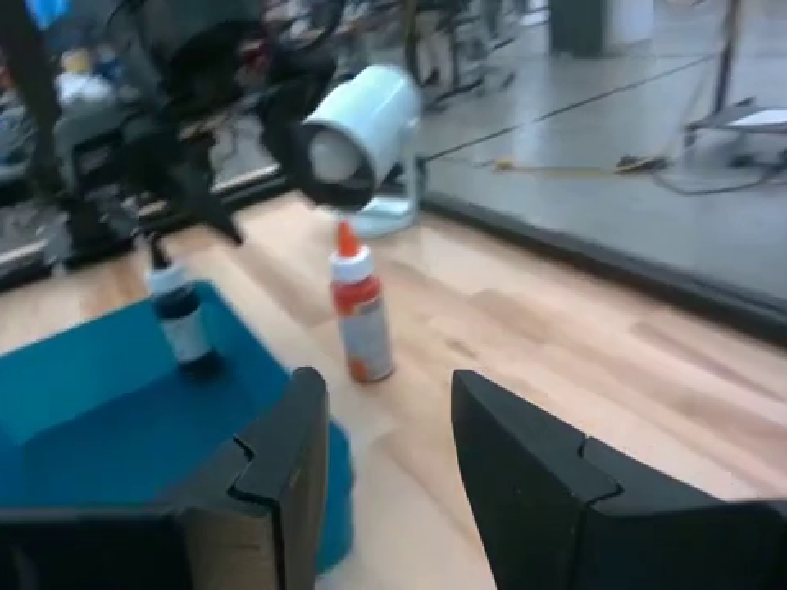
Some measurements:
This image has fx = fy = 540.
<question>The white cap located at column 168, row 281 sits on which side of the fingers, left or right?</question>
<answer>left</answer>
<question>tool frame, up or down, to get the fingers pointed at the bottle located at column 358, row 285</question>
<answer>down</answer>
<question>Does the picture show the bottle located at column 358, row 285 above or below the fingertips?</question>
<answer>above</answer>
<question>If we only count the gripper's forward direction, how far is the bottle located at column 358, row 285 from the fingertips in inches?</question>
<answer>9.3</answer>
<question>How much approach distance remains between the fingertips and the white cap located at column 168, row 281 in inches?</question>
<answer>10.7</answer>
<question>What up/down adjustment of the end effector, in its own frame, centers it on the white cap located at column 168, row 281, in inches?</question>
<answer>down 2.7</answer>
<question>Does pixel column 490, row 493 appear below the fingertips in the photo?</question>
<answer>yes</answer>
